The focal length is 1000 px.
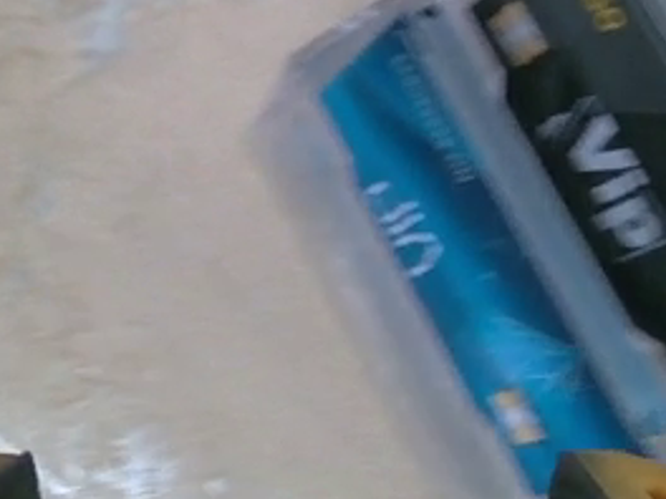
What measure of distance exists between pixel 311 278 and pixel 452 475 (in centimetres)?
5.4

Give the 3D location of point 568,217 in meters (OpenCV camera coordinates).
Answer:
(0.042, -0.006, 0.181)

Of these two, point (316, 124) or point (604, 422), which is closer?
point (604, 422)

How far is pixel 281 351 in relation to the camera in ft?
0.774

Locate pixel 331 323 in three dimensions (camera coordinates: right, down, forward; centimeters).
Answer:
(-0.1, 1.7, 23.5)

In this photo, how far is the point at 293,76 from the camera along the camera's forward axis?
0.777 ft

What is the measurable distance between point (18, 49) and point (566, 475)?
0.632ft

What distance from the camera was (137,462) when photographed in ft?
0.784

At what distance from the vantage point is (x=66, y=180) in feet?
0.796

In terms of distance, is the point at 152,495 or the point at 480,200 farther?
the point at 152,495

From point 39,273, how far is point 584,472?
17.7 cm

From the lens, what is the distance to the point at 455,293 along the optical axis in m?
0.200

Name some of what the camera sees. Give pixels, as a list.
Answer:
- clear stand (356, 185)

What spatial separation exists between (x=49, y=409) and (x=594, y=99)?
5.76 inches

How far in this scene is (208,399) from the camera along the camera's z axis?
9.35 inches

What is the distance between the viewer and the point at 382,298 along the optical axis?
23.4 centimetres

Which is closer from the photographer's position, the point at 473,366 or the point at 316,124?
the point at 473,366

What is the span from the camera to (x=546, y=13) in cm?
18.1
